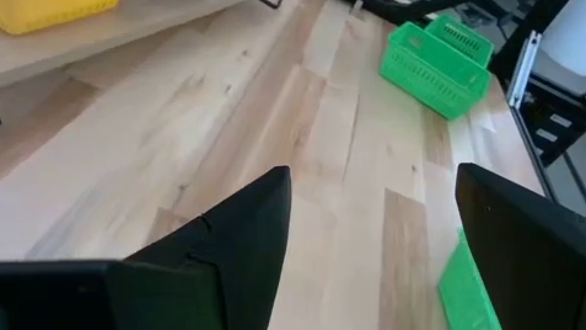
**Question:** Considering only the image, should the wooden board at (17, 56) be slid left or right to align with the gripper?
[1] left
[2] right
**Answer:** [2] right

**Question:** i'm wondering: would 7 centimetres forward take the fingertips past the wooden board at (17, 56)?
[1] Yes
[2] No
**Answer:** [2] No

